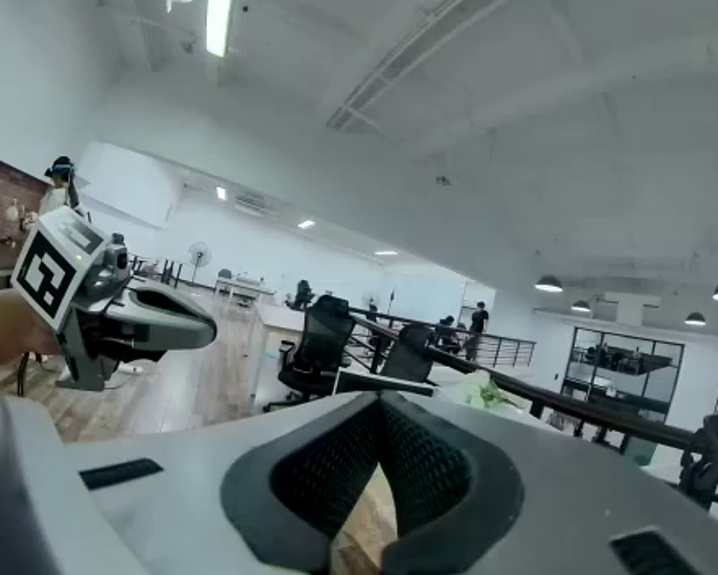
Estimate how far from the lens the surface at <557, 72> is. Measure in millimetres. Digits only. 1399
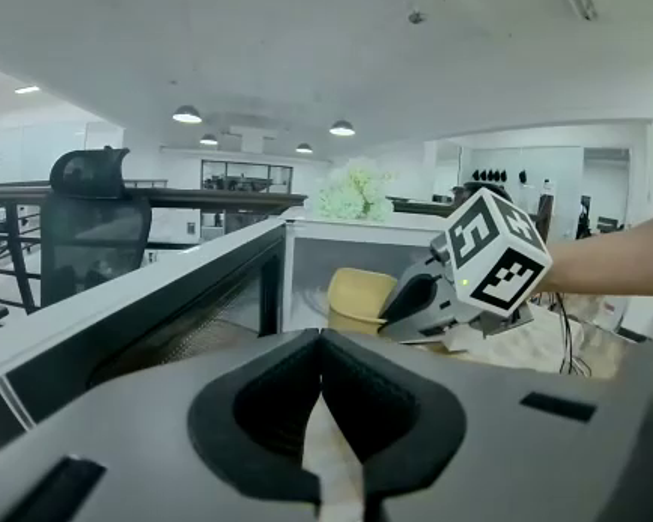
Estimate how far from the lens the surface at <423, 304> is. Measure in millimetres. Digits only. 261
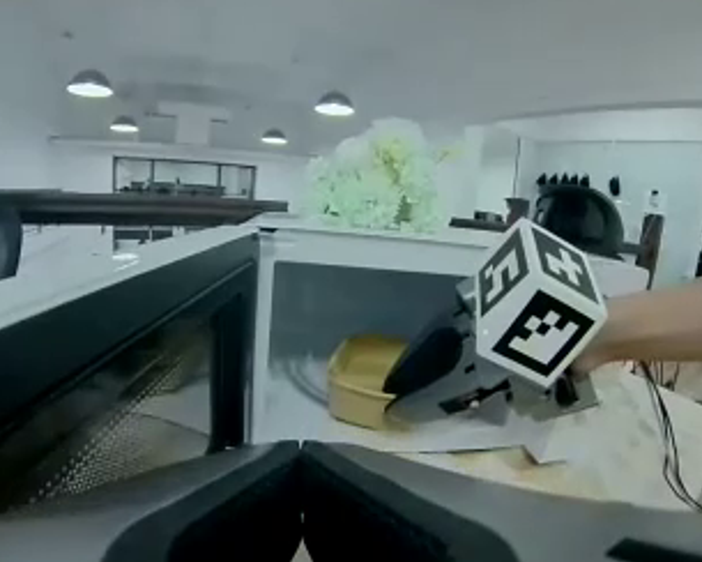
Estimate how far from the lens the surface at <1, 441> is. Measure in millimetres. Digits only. 66
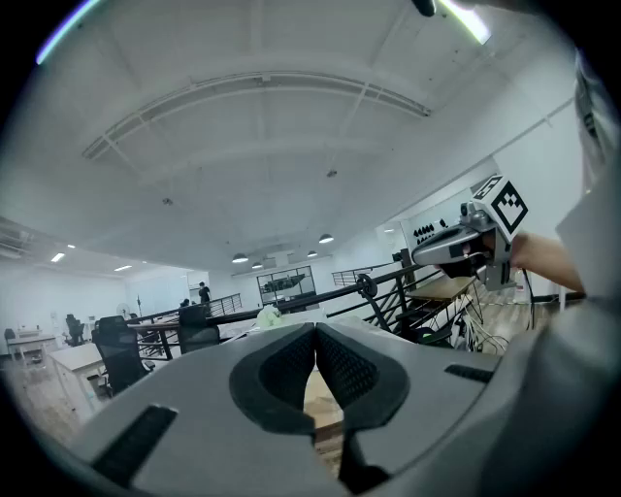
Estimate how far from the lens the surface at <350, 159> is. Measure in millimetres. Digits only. 3154
